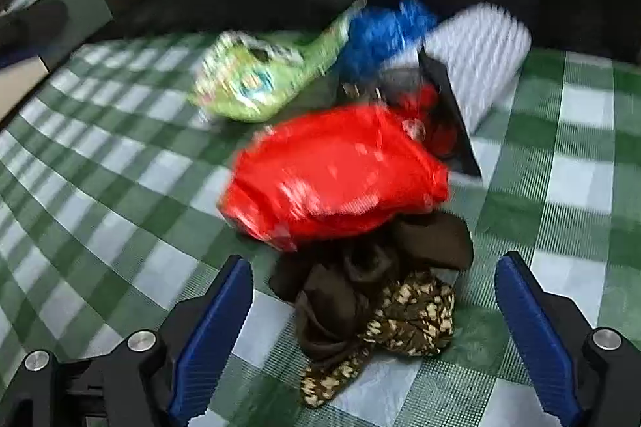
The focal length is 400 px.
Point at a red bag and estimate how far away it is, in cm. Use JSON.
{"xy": [337, 183], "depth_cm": 12.0}
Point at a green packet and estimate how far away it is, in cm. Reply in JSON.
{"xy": [269, 76], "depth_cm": 25.0}
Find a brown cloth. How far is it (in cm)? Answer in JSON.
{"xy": [373, 301], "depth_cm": 12.3}
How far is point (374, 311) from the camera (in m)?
0.123
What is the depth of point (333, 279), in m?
0.120
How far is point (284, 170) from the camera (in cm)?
12.6
